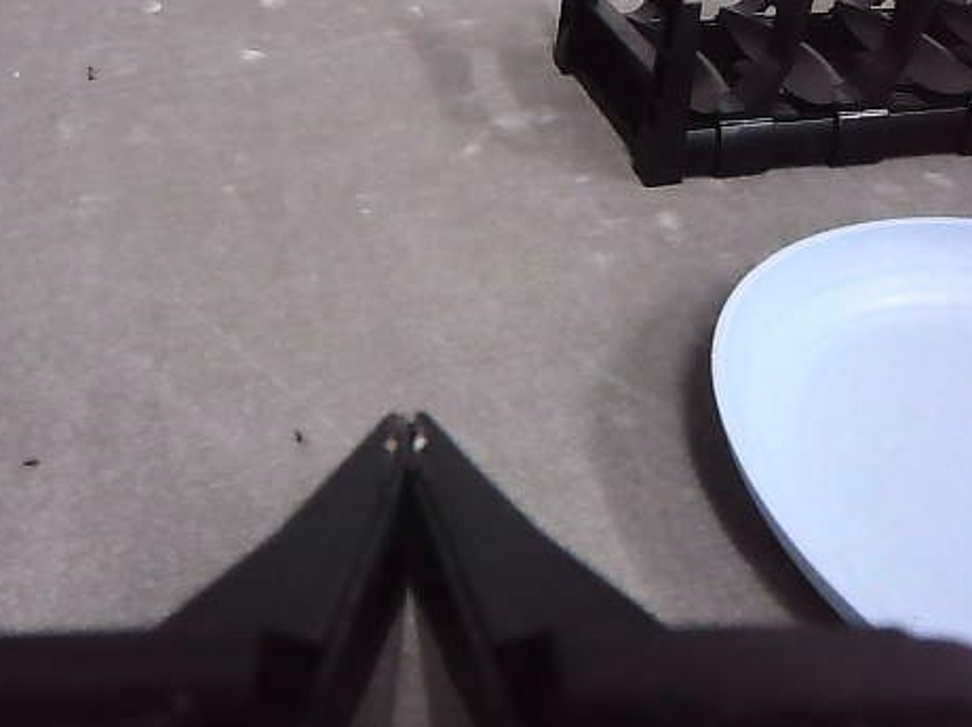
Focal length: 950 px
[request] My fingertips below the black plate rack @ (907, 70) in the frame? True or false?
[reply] True.
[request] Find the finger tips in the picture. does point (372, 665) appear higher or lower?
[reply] Point (372, 665) is lower in the picture.
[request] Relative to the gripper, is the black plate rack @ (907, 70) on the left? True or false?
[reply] False
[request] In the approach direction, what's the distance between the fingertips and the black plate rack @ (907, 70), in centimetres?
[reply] 30.6 cm or so.
